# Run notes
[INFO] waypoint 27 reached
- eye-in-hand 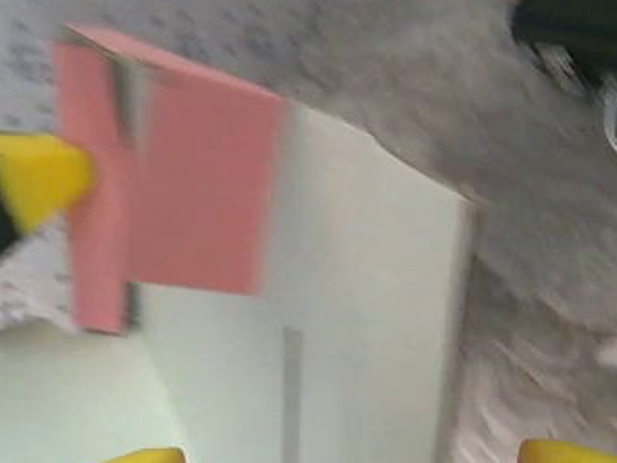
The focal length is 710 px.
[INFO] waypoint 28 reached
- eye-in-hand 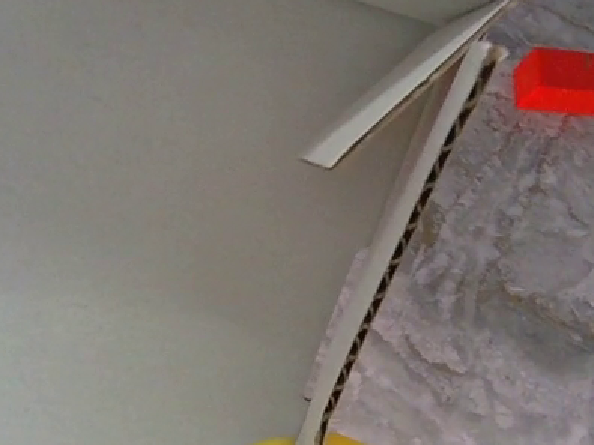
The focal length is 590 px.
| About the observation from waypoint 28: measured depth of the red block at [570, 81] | 15 inches |
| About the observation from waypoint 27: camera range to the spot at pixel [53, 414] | 11 inches |
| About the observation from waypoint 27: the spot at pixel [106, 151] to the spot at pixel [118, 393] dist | 4 inches |
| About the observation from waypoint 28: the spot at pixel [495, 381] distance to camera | 13 inches |
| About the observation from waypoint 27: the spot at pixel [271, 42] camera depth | 34 inches |
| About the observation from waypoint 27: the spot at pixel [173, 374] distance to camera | 11 inches |
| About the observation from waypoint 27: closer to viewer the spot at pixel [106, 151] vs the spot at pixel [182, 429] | the spot at pixel [182, 429] |
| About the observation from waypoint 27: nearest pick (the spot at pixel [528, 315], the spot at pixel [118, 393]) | the spot at pixel [118, 393] |
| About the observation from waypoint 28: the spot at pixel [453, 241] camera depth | 14 inches |
